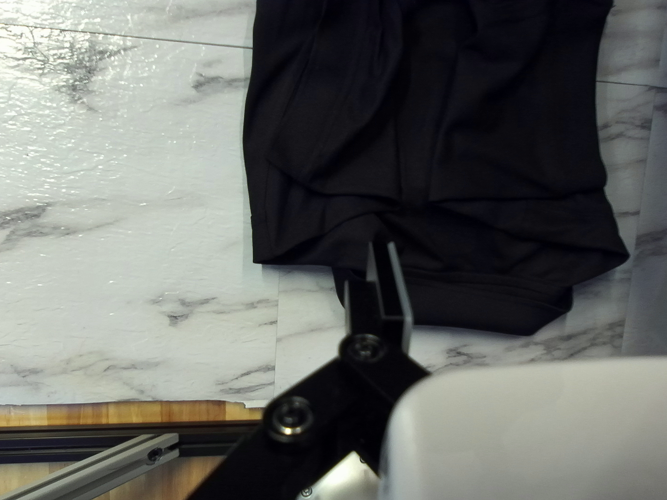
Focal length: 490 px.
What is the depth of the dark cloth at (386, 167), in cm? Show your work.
Physical size ≈ 27.8 cm
Endpoints: (246, 167), (604, 167)
Apparent size = 604 − 246 = 358 px
Depth = focal length × physical size ÷ apparent size = 490 × 27.8 ÷ 358 = 38.1 cm
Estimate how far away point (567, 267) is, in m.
0.386
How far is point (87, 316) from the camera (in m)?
0.367
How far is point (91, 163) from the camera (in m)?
0.353
